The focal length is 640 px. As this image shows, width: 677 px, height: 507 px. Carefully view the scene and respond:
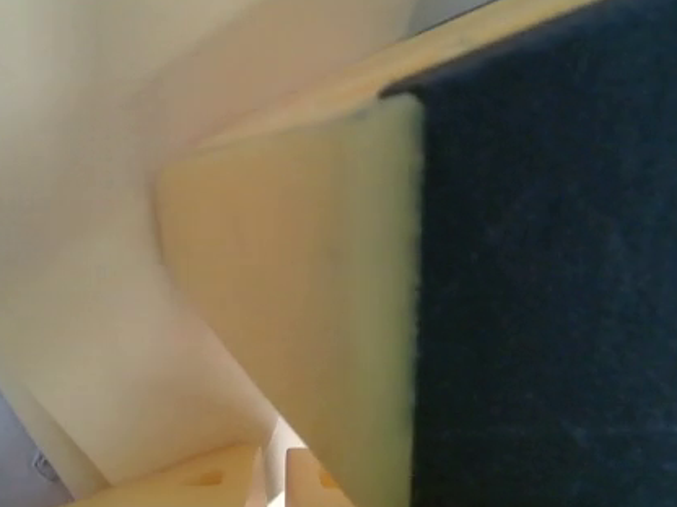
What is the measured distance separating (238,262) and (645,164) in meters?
0.04

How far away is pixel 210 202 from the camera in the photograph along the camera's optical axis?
0.06 metres

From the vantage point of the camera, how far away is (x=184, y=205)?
0.227 ft

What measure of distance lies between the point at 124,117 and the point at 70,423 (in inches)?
1.43

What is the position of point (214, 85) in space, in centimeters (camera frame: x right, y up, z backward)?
(-1.5, 2.0, -7.5)

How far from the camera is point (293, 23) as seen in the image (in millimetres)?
80

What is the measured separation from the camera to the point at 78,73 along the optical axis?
6.4 cm

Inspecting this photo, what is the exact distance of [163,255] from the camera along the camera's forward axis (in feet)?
0.25

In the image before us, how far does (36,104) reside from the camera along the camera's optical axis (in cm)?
6.2

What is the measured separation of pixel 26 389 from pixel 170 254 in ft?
0.07

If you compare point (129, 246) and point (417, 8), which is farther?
point (417, 8)

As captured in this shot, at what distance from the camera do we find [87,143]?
6.7 cm

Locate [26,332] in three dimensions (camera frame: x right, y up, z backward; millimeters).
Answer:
(-34, -9, -67)

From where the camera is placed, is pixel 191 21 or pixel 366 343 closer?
pixel 366 343

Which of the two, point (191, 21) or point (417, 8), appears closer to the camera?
point (191, 21)

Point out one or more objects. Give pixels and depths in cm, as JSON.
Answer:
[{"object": "paper", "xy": [83, 174], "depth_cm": 6.7}]

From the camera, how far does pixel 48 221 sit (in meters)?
0.07
